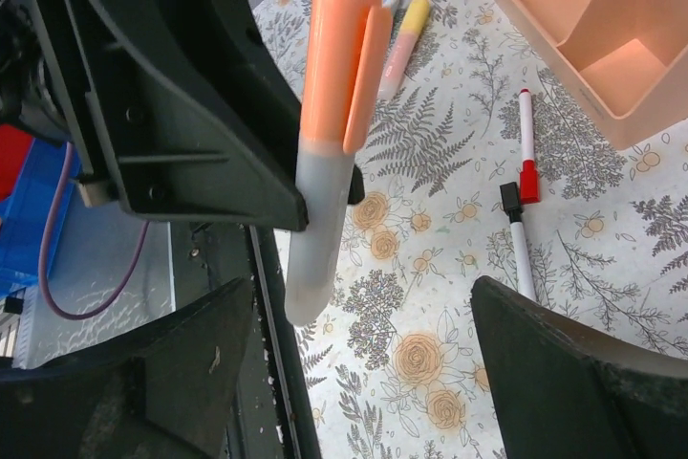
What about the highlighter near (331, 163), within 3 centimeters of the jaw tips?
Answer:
No
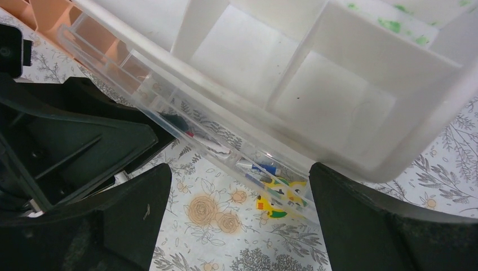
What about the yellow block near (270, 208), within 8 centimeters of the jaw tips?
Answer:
No
